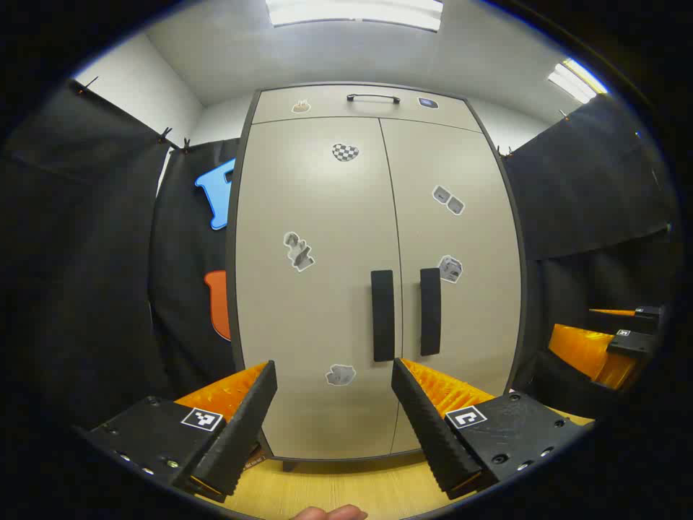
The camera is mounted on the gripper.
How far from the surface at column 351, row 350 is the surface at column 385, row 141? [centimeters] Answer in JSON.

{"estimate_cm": 38.9}

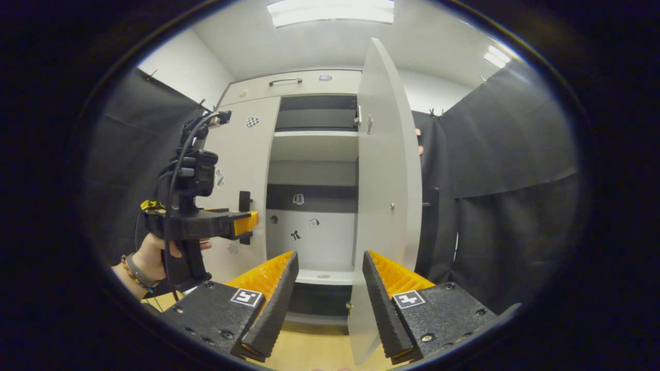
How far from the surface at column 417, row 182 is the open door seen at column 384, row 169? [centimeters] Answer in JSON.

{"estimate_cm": 7.1}

